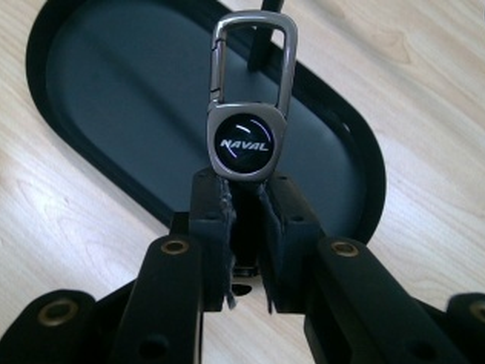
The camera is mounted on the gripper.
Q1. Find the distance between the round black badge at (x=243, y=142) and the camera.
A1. Roughly 79 millimetres from the viewpoint.

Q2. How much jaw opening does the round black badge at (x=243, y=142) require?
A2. My estimate is 14 millimetres.

